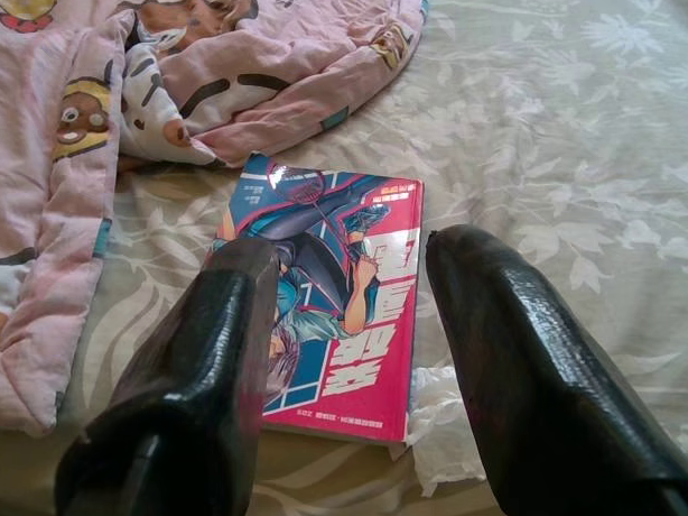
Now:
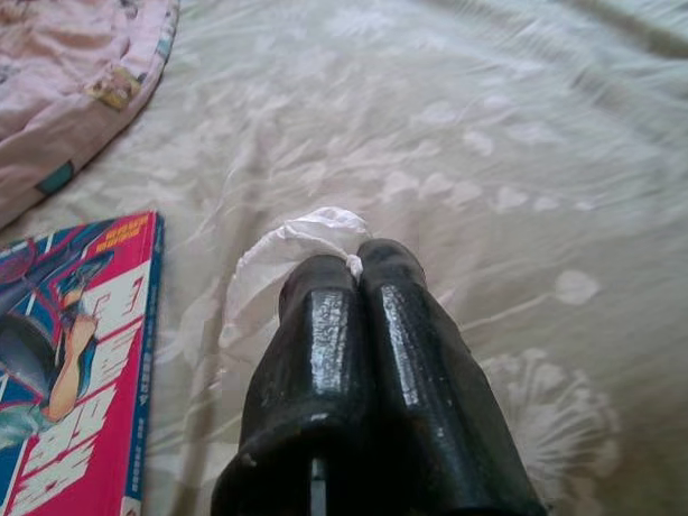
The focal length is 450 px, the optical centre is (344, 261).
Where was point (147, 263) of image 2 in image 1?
[417, 229]
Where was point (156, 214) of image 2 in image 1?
[422, 186]
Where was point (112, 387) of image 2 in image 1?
[392, 325]
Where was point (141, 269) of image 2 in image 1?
[412, 234]
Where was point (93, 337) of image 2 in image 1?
[375, 277]
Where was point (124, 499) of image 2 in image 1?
[406, 415]
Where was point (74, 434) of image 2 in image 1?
[365, 350]
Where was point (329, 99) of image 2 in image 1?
[582, 119]
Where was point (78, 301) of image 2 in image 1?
[361, 242]
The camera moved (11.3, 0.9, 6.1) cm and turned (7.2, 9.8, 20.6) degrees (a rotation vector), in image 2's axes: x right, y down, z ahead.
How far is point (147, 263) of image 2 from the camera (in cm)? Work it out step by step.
Match in image 1: (417, 229)
Lens distortion: small
Without the rotation = (417, 229) rotated by (-7.2, -9.8, -20.6) degrees = (335, 275)
Parallax in x = 335 − 147 = 188 px
Pixels from centre = 335 − 344 = -9 px
Depth = (focal length × move right − pixels from centre × move ahead) / parallax = (450 × 11.3 − (-9) × 6.1) / 188 = (5085 − (-54.9)) / 188 = 5139.9 / 188 = 27.3 cm
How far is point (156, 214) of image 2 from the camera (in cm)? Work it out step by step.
Match in image 1: (422, 186)
Lens distortion: small
Without the rotation = (422, 186) rotated by (-7.2, -9.8, -20.6) degrees = (325, 234)
Parallax in x = 325 − 156 = 169 px
Pixels from centre = 325 − 344 = -19 px
Depth = (focal length × move right − pixels from centre × move ahead) / parallax = (450 × 11.3 − (-19) × 6.1) / 169 = (5085 − (-115.9)) / 169 = 5200.9 / 169 = 30.8 cm
